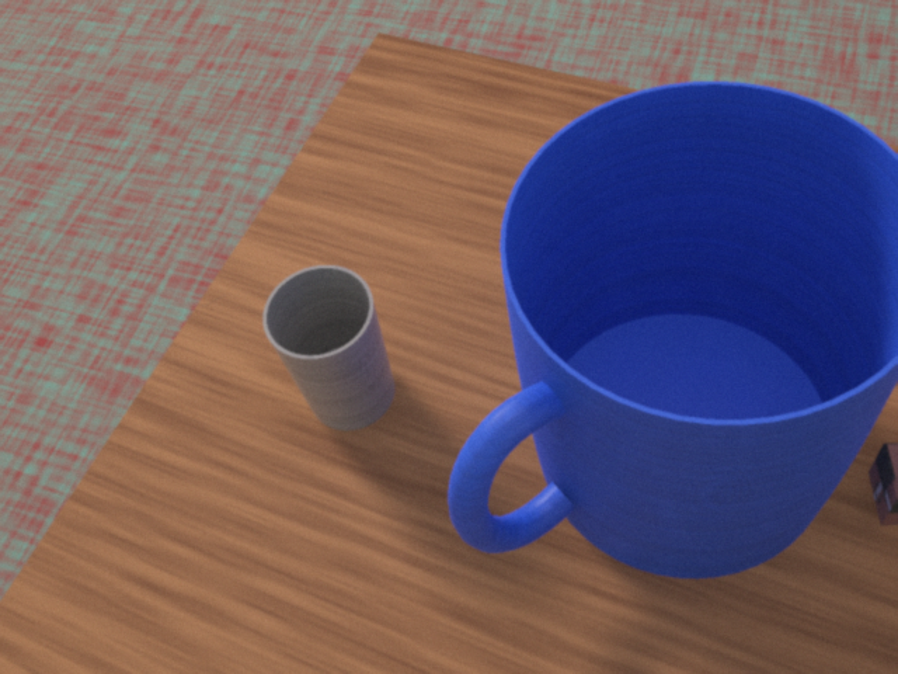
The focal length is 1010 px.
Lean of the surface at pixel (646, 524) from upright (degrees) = 2 degrees
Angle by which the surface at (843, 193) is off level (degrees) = 90 degrees
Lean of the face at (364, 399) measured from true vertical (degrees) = 2 degrees
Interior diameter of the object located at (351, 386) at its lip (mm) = 32 mm
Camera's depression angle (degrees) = 57 degrees
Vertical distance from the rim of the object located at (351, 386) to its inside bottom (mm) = 43 mm
